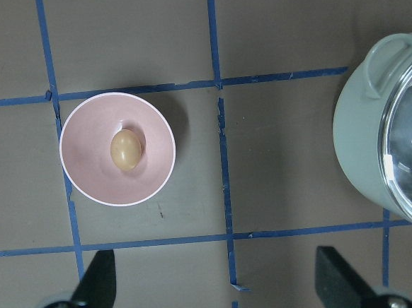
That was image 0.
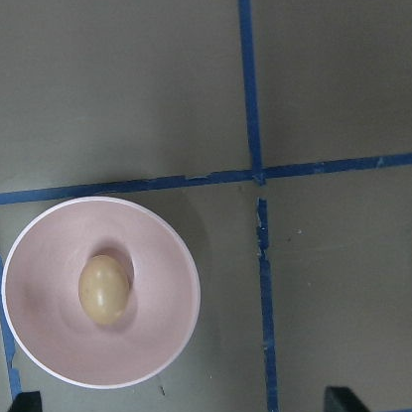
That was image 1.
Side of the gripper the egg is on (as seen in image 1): left
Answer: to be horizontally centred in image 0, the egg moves right.
